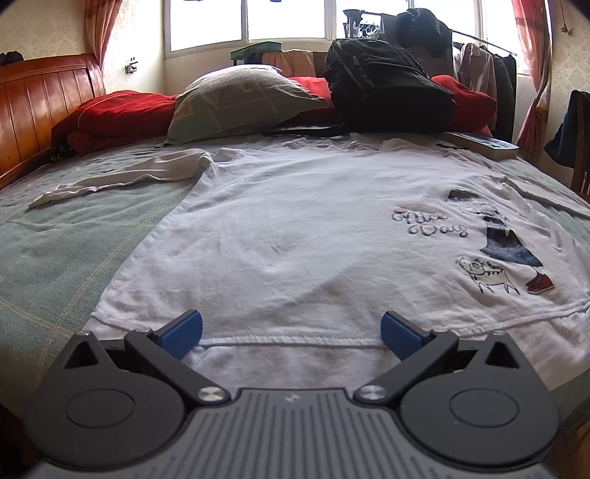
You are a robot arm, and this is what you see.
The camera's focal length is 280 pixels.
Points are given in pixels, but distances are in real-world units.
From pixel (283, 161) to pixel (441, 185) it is 228 mm.
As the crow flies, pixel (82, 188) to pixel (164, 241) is 307 mm.
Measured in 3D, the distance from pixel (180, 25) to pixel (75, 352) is 2985 mm.
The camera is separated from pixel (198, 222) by 252 mm.
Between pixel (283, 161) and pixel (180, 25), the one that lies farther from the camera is pixel (180, 25).
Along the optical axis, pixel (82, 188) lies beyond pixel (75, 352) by 303 mm.
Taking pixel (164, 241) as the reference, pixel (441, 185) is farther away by 95 mm.
